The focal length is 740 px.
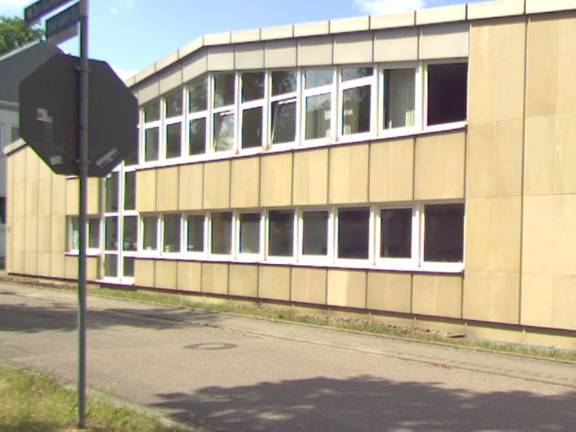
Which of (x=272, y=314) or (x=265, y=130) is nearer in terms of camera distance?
(x=272, y=314)

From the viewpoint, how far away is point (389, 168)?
1433cm

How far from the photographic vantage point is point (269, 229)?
57.9 feet

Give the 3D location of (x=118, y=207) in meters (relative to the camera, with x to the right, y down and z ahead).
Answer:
(-5.04, -0.24, 23.48)

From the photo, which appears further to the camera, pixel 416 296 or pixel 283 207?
pixel 283 207

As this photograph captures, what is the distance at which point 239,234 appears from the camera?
1861cm

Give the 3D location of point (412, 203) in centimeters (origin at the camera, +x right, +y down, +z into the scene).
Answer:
(239, -24, 1407)

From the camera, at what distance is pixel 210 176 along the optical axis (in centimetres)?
1937

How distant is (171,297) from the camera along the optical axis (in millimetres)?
20816

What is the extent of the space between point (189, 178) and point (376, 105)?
696cm

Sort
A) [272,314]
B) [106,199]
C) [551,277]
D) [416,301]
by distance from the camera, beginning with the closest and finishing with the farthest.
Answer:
[551,277] < [416,301] < [272,314] < [106,199]

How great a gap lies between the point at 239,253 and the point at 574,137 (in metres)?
9.57

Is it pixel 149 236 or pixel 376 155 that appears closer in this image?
pixel 376 155

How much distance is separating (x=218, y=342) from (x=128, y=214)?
12131 millimetres

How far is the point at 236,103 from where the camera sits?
18.8 m

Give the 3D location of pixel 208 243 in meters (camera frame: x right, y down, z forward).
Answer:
(-1.98, 0.70, 19.65)

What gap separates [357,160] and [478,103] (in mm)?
3155

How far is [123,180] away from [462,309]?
1365 centimetres

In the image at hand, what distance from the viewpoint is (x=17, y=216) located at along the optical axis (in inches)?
1172

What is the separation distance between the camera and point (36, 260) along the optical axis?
2830cm

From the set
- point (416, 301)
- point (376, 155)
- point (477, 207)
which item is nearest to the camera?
point (477, 207)

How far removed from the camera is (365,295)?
48.5 ft

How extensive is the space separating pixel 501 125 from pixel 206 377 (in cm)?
657
